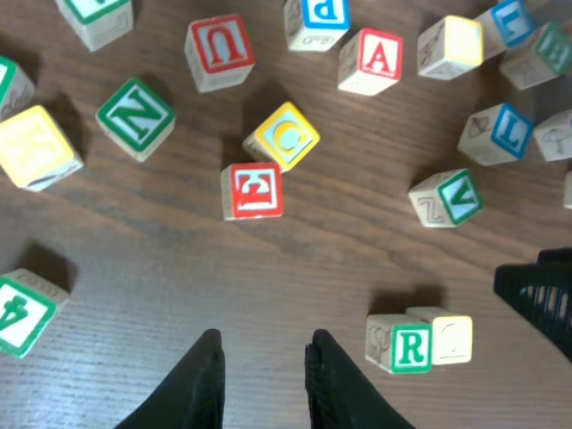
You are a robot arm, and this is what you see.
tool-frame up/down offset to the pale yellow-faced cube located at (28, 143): 2.2 centimeters up.
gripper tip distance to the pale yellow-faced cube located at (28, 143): 15.8 centimeters.
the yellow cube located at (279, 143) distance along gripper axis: 14.5 centimeters.
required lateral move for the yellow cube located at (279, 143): Right.
